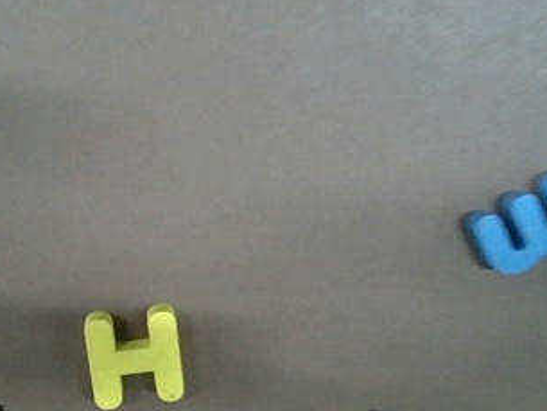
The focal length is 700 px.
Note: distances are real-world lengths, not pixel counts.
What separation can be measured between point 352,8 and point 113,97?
78mm

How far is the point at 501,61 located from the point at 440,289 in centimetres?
7.8

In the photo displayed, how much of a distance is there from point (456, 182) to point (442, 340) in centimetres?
5.5

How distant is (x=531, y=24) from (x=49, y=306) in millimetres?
179

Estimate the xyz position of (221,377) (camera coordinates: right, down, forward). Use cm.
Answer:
(-1.8, 5.8, 23.5)

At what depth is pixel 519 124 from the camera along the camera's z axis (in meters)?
0.232

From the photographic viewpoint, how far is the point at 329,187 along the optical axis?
0.742 feet

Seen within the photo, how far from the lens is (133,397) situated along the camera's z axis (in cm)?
23.2

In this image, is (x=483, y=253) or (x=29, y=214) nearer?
(x=29, y=214)

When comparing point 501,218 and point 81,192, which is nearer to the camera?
point 81,192

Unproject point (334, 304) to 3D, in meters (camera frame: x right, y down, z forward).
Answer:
(0.020, 0.033, 0.236)

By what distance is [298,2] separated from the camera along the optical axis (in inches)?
8.33

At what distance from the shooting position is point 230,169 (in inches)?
8.66

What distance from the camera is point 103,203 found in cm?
21.6

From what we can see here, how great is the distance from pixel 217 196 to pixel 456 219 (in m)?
0.080

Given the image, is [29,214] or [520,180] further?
[520,180]

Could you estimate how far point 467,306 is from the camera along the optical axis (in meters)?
0.243

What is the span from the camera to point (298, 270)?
231 mm

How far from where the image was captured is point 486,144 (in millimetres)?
231

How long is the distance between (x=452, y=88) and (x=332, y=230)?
59mm

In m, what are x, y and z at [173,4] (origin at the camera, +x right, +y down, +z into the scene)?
(-0.030, -0.060, 0.206)
